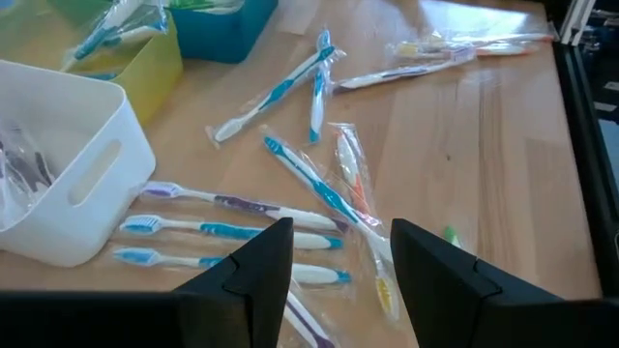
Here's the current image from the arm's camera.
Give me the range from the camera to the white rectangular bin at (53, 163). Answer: 29.7 centimeters
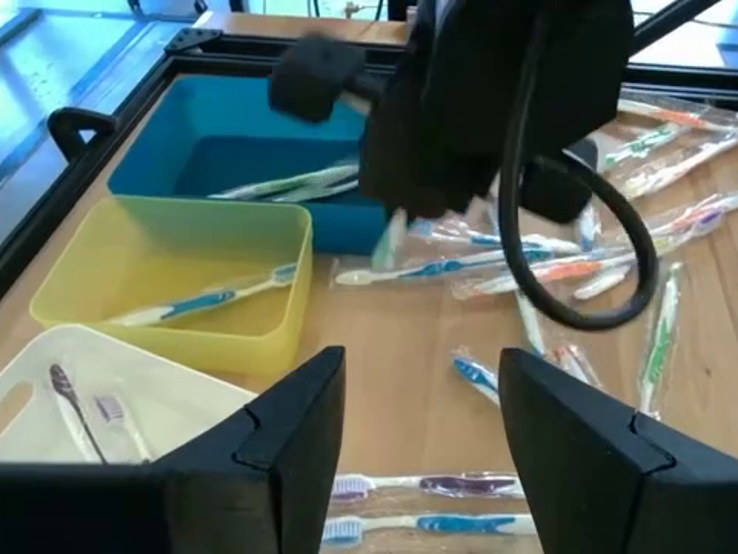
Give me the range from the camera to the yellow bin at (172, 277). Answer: 44.4 centimeters
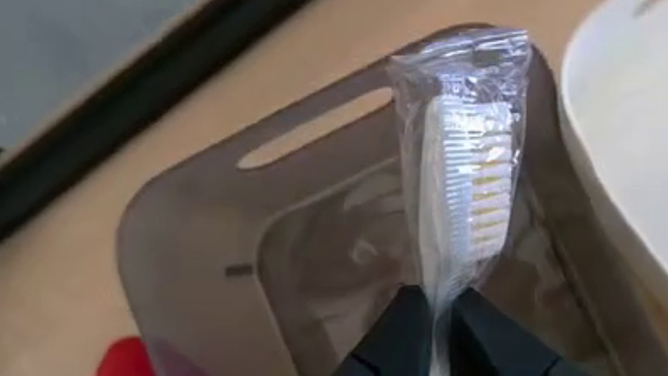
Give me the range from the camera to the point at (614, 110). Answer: 20.9 centimeters
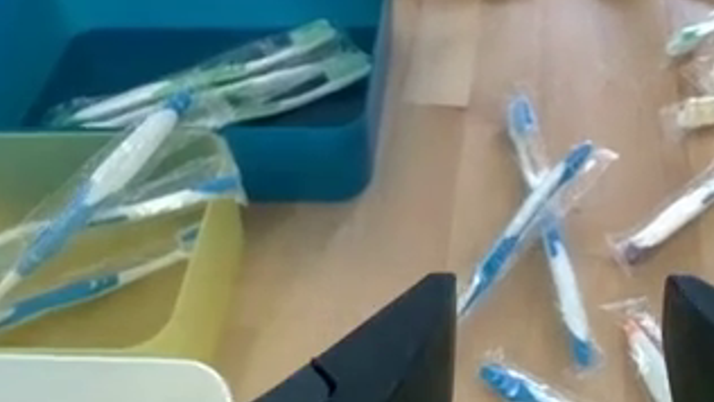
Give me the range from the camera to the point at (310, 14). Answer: 54.5 centimeters
